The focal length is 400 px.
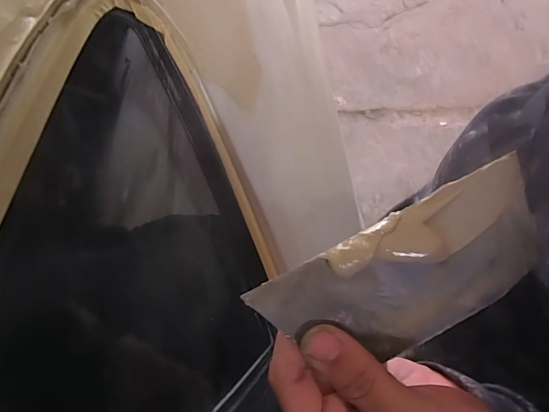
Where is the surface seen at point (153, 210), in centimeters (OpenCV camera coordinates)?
(-7.4, 0.2, 24.4)

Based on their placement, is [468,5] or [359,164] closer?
[359,164]

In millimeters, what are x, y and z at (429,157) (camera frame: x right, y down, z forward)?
(680, -214, 1748)

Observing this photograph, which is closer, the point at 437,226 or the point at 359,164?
the point at 437,226

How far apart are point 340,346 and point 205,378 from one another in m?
0.08

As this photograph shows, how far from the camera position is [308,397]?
192mm

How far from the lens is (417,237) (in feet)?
0.62

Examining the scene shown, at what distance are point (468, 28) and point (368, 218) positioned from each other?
52.20 inches

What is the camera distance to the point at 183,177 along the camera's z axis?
25.7 cm

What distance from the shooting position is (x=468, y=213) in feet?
0.64

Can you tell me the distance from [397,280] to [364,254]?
0.03 m

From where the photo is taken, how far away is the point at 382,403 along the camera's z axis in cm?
17.9

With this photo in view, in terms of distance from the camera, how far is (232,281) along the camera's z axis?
10.40 inches

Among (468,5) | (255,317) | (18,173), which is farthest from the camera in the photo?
(468,5)

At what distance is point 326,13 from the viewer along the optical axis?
224.4 cm

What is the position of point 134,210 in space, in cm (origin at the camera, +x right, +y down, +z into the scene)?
(-8.3, 0.3, 23.9)

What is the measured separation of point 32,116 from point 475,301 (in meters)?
0.23

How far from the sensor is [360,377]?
0.606 ft

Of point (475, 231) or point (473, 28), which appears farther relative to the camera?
point (473, 28)

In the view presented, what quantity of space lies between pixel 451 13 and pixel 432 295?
2493 mm

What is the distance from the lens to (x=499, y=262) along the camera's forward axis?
0.686 feet

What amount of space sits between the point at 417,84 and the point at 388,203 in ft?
2.38

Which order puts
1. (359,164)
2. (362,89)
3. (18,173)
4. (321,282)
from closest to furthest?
(18,173) → (321,282) → (359,164) → (362,89)
